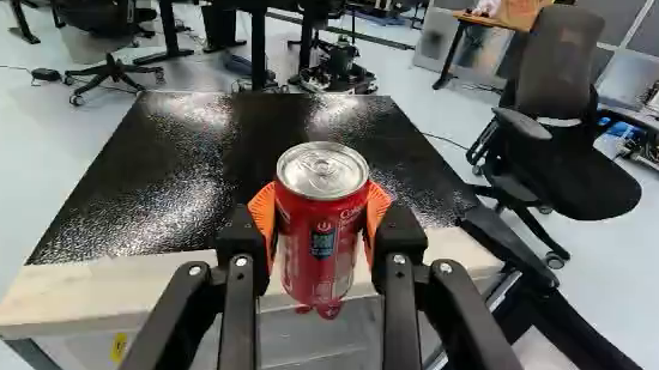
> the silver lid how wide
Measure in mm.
53
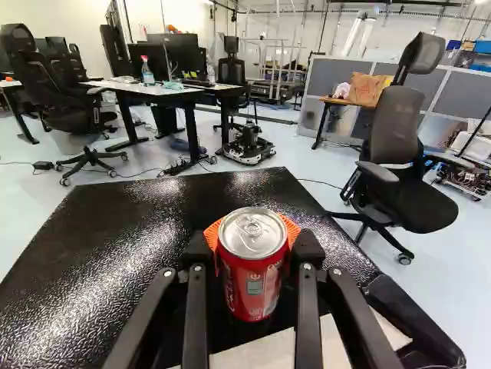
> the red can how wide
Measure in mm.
48
